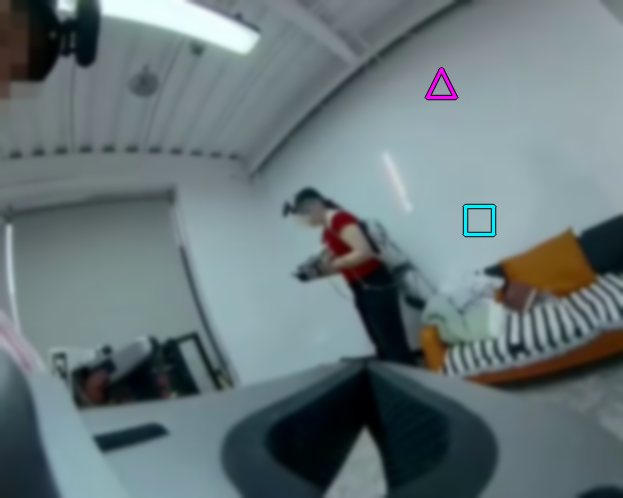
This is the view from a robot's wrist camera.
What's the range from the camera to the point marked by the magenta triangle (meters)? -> 1.23 meters
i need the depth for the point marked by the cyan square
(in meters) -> 1.22 meters
